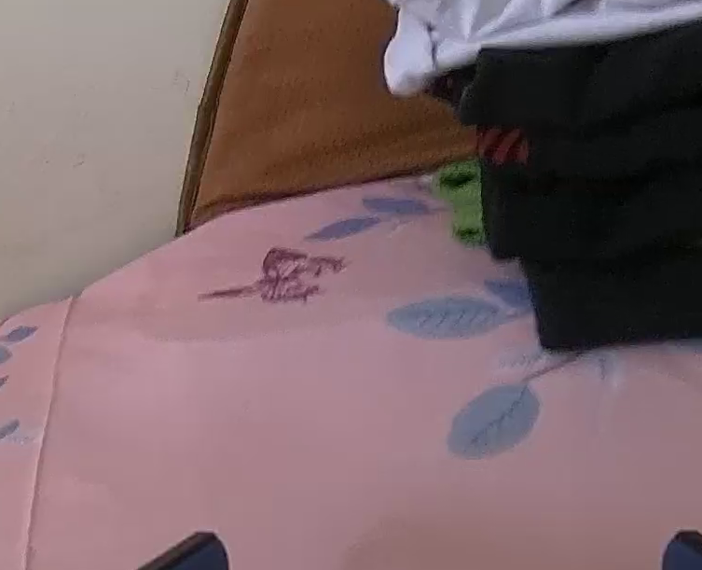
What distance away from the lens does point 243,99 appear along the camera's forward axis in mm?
404

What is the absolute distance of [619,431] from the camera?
207 mm

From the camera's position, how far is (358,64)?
410mm

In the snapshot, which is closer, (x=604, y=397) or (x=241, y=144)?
(x=604, y=397)

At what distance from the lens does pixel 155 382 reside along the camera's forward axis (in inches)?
11.29

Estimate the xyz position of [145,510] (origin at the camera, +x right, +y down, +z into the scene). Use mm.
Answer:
(-71, 73, 216)

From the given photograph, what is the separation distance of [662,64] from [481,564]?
0.617ft

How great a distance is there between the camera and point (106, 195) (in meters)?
0.410

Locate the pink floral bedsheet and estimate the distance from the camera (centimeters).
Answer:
[297, 409], 24.9 centimeters

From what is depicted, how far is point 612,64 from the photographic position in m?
0.243

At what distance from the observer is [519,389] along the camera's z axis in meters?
0.234

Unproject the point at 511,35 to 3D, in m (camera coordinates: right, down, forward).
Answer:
(0.063, -0.104, 0.268)

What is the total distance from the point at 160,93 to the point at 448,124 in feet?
0.599

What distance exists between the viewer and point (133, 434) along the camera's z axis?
25.6 cm

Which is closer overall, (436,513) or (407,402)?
(436,513)

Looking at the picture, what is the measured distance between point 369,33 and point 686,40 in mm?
218

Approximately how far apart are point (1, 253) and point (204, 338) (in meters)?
0.186

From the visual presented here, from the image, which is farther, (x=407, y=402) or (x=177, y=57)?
(x=177, y=57)
